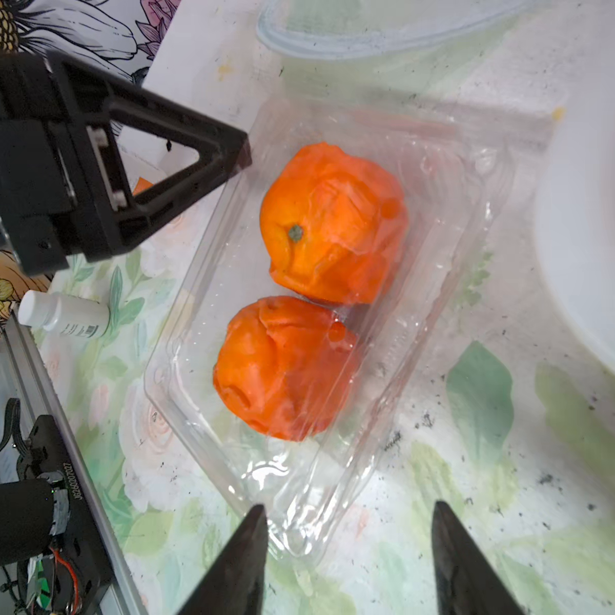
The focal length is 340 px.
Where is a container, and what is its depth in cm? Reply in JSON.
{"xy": [452, 165], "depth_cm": 19.1}
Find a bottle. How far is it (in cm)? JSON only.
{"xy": [76, 316], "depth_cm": 31.9}
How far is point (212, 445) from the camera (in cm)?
24.5
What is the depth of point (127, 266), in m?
0.342
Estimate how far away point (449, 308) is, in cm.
17.8
